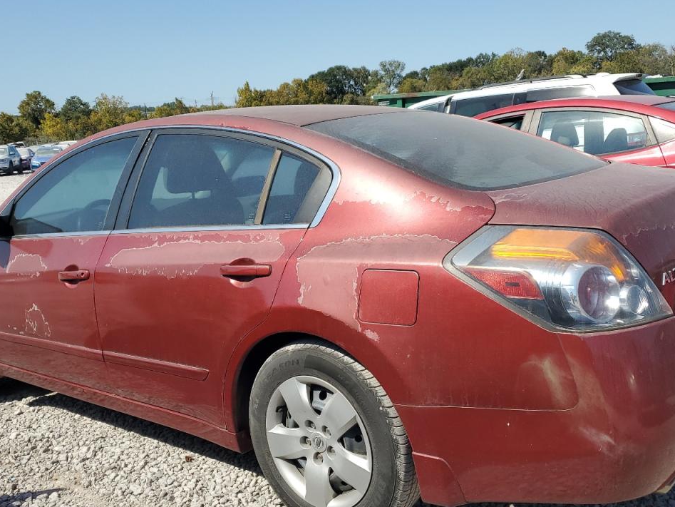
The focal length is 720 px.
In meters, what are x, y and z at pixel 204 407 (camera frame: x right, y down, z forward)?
(-0.56, 0.65, 3.00)

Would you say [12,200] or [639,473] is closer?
[639,473]

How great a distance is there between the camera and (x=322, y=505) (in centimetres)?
266

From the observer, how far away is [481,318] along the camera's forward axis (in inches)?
84.9

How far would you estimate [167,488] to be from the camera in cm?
320

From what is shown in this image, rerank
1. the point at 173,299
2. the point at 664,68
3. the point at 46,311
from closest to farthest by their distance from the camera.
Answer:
the point at 173,299, the point at 46,311, the point at 664,68

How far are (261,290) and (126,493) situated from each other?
1259mm

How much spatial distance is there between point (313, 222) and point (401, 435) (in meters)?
0.83

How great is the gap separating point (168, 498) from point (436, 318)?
1629 mm

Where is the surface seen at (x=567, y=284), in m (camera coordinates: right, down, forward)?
(0.67, 0.09, 2.08)

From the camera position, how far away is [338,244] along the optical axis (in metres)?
2.51

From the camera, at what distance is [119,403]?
11.3 ft

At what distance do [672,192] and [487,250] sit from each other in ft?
2.81

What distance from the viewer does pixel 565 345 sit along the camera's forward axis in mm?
2048

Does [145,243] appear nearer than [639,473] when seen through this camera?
No

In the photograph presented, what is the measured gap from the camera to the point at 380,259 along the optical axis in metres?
2.37

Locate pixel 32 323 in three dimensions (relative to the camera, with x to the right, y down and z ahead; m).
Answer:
(-1.60, 0.37, 3.72)

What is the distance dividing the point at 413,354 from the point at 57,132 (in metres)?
82.3

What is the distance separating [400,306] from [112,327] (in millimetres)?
1588

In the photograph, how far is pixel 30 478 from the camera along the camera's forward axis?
338 cm

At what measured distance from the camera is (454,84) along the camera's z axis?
78133mm

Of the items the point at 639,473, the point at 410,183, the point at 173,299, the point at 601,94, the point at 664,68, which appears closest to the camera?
the point at 639,473

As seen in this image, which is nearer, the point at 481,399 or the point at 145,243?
the point at 481,399
